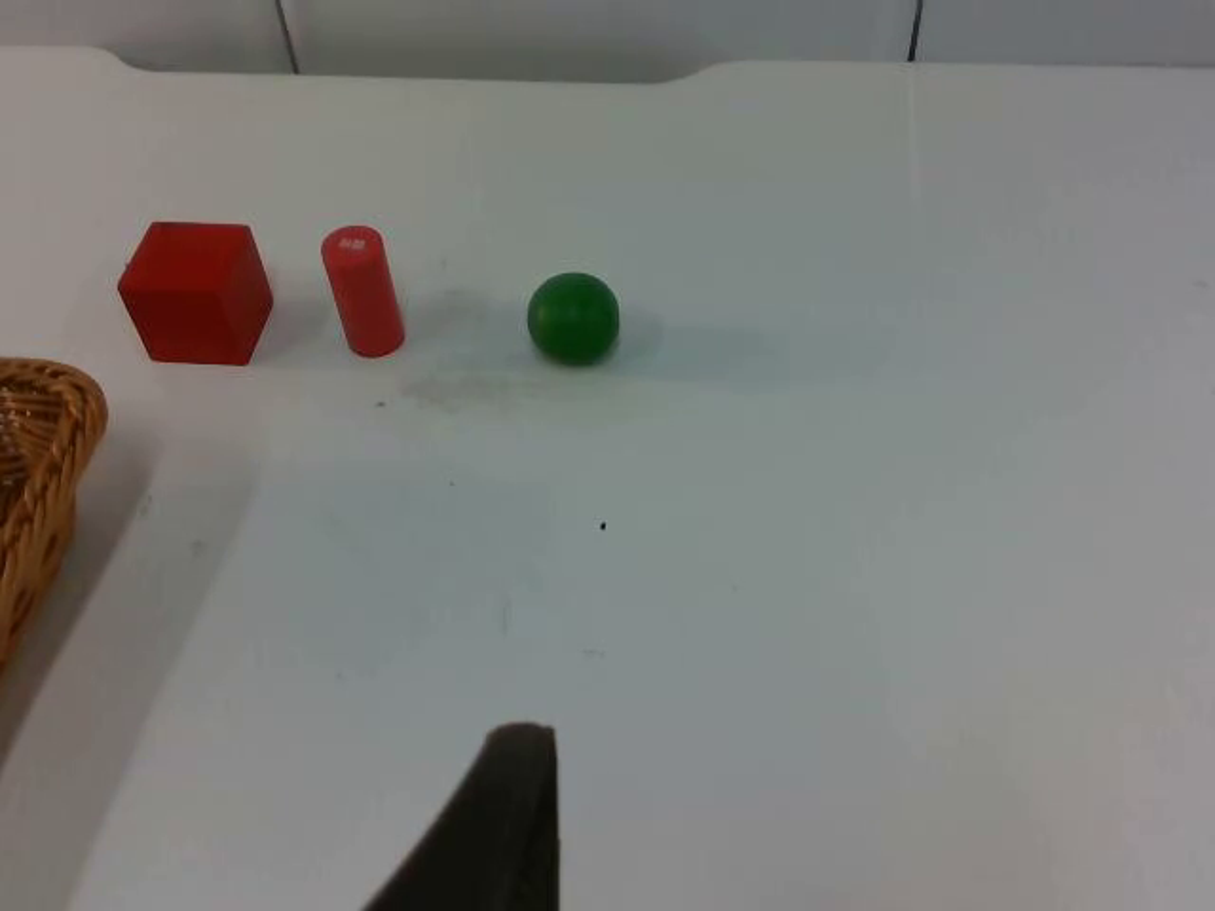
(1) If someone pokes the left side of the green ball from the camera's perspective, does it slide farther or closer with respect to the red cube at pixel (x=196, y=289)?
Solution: farther
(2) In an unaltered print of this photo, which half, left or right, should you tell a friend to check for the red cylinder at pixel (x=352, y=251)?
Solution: left
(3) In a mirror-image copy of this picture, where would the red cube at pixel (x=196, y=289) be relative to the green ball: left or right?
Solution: right
